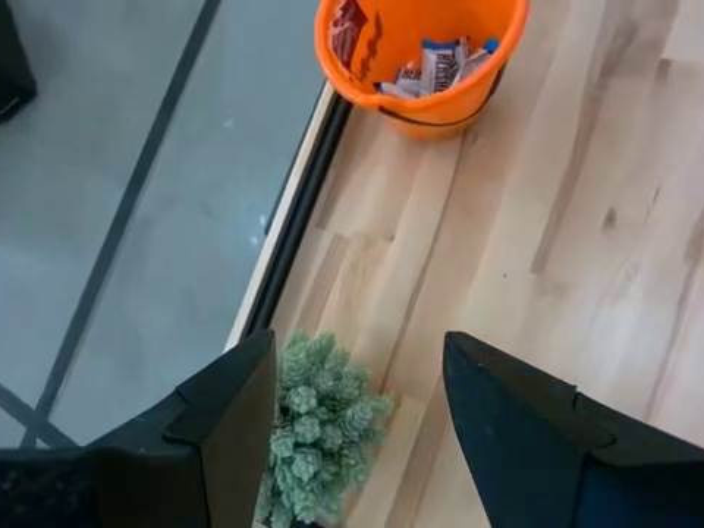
[request] Can you tell how far the orange basket near [424, 59] is from the camera? I need it in m. Answer in a sentence.
[reply] The orange basket near [424, 59] sits 0.475 m from the camera.
[request] Checking: how far is the small potted plant near [314, 426] from my camera right now? I need it in m. Answer in a sentence.
[reply] Judging by eye, the small potted plant near [314, 426] is 0.346 m from the camera.
[request] Is the surface at [424, 79] less than 0.21 m out from the lens? Reply YES or NO.
[reply] NO
[request] From where the camera stands, is the surface at [79, 144] or the surface at [288, 383] closer? Answer in a sentence.
[reply] Of the surface at [79, 144] and the surface at [288, 383], the one in front from the camera's view is the surface at [288, 383].
[request] Which is nearer in depth, the surface at [656, 380] or the surface at [8, 335]? Answer in a sentence.
[reply] Between the surface at [8, 335] and the surface at [656, 380], the nearer to the camera turns out to be the surface at [656, 380].
[request] Along the viewing direction, how far away is the surface at [97, 165]? I need it in m. Answer in a sentence.
[reply] Along the camera's viewing axis, the surface at [97, 165] is 1.775 m out.
[request] Determine the distance from the orange basket near [424, 59] to the small potted plant near [314, 426]. I need it in m. Answer in a sentence.
[reply] The actual distance between the orange basket near [424, 59] and the small potted plant near [314, 426] is close to 0.359 m.
[request] How far does the camera sit from the surface at [569, 332]? I need it in m. Answer in a sentence.
[reply] Seen from the camera, the surface at [569, 332] lies at a depth of 0.431 m.
